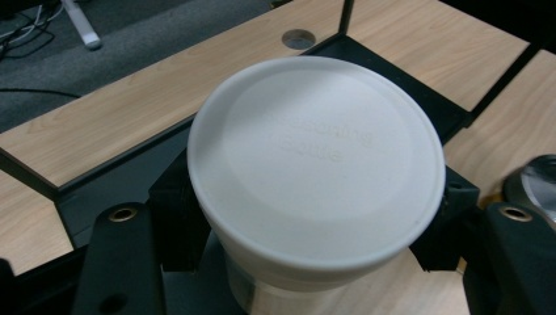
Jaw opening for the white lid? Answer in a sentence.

My estimate is 0.062 meters.

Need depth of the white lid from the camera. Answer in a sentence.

I'd estimate 0.069 meters.

